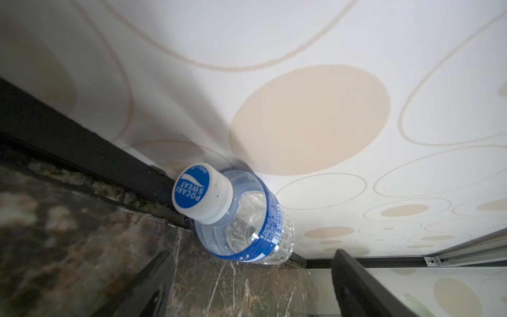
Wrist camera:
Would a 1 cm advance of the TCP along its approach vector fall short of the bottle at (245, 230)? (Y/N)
Y.
